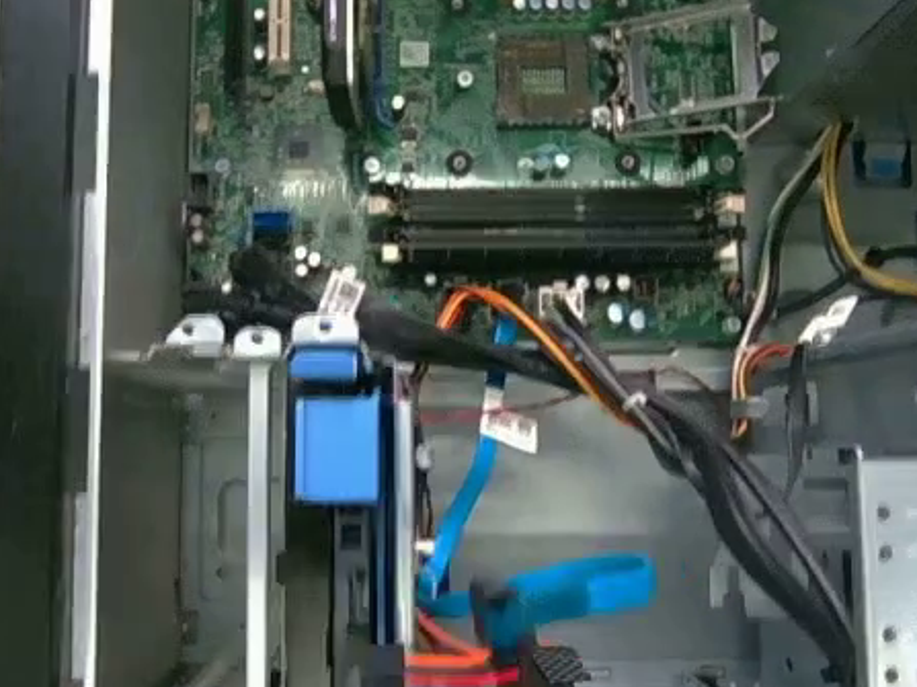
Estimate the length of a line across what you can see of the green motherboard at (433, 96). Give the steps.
True span ≈ 24.5 cm
Opposite edges: (194, 88), (759, 108)
Span in pixels = sqrt((759 - 194)^2 + (108 - 88)^2) = 565 px
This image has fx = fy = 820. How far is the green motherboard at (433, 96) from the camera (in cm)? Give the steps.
Depth = focal length * true span / span in pixels = 820 * 24.5 / 565 = 35.6 cm
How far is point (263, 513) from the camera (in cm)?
21.3
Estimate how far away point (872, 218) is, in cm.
36.8
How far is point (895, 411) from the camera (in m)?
0.25
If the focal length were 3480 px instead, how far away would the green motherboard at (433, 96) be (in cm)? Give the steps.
Depth = focal length * true span / span in pixels = 3480 * 24.5 / 565 = 150.9 cm
